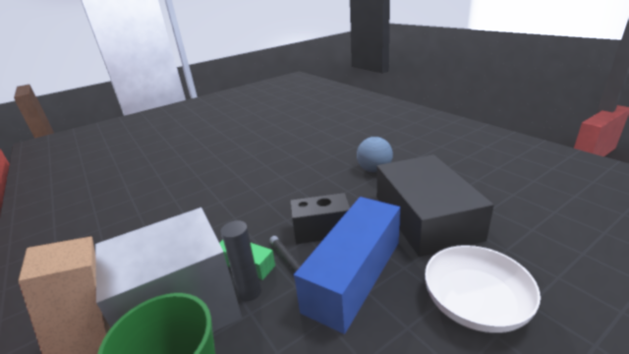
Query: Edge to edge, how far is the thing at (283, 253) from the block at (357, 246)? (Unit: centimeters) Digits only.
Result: 0.7
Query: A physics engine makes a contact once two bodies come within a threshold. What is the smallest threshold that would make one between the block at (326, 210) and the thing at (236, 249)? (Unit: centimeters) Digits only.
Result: 7.3
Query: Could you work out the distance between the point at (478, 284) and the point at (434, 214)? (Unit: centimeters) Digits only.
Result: 7.9
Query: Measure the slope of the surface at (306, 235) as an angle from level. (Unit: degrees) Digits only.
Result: 90
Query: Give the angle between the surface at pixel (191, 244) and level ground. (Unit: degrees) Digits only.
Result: 0
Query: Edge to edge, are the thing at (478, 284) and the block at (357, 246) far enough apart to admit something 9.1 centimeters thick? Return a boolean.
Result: false
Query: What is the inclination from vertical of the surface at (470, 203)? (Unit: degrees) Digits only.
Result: 89
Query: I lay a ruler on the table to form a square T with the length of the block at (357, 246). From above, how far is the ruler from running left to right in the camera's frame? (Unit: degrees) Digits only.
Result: 35
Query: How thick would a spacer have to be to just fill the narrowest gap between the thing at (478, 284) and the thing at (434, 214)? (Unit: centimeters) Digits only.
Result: 2.2
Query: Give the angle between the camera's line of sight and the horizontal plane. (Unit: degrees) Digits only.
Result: 30
